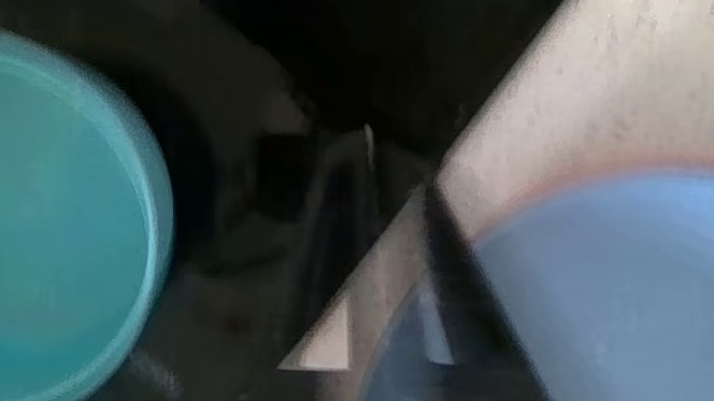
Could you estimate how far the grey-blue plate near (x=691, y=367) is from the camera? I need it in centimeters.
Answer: 28.6 centimeters
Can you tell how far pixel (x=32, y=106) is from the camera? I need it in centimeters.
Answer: 24.0 centimeters
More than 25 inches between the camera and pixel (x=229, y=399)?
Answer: no
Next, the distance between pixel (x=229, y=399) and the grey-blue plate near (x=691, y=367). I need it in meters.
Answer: 0.183 meters
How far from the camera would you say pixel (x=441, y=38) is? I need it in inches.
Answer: 10.2 inches
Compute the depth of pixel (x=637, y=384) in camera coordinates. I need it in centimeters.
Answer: 28.6 centimeters
